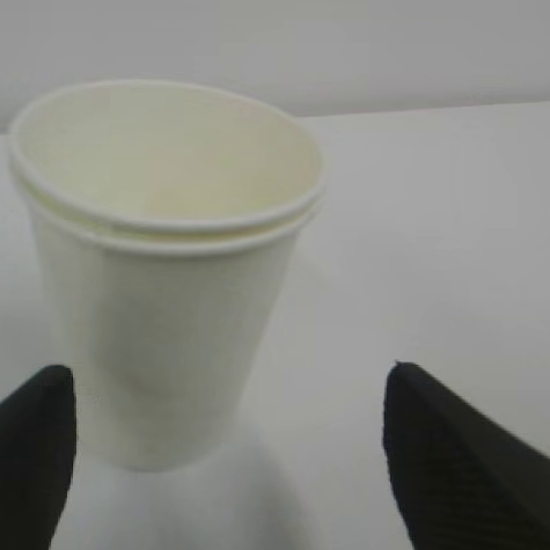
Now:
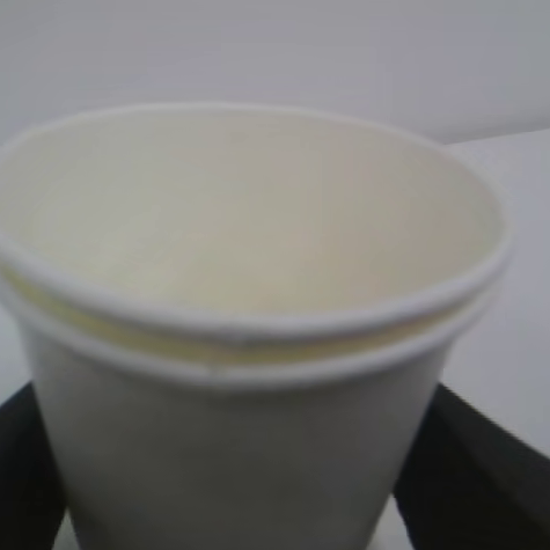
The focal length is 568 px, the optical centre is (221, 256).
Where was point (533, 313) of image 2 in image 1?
[422, 257]
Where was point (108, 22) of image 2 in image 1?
out of view
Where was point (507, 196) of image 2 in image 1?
[439, 163]
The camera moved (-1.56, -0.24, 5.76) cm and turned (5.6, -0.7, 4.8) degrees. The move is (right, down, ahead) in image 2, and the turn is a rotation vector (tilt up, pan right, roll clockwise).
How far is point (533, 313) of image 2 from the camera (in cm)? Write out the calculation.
In image 1: (422, 257)
Lens distortion: small
With the camera's turn undone = (422, 257) rotated by (-5.6, 0.7, -4.8) degrees = (432, 295)
Shift in x = 432 - 533 = -101 px
Pixels from centre = 432 - 221 = 211 px
Depth = (focal length * move right - pixels from centre * move ahead) / shift = (568 * (-1.56) - 211 * 5.76) / (-101) = (-886.08 - 1215.36) / (-101) = -2101.44 / (-101) = 20.8 cm
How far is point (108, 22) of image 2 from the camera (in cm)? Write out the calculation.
In image 1: out of view, so can't triangulate
Depth by eye ~ 26.2 cm
